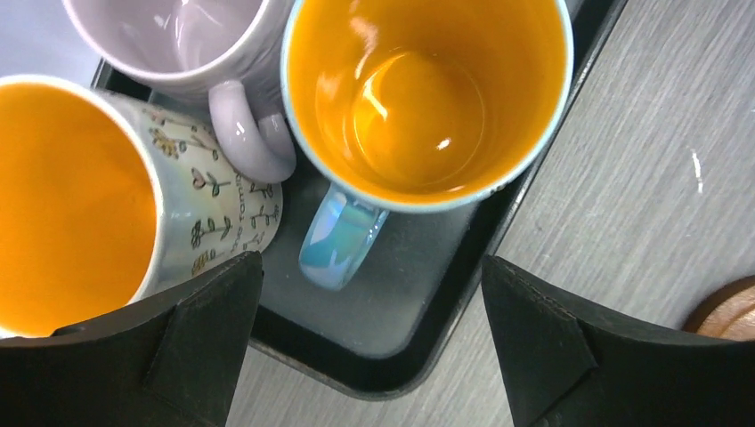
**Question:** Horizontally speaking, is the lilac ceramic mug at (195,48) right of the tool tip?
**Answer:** no

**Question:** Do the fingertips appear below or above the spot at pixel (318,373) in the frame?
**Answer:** above

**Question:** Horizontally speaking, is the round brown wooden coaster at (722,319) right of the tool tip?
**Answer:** yes

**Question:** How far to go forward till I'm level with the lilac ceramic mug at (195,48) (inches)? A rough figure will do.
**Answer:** 5 in

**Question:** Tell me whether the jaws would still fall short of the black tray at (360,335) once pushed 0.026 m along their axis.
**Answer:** no

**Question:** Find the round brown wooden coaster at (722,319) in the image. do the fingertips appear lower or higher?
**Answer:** higher

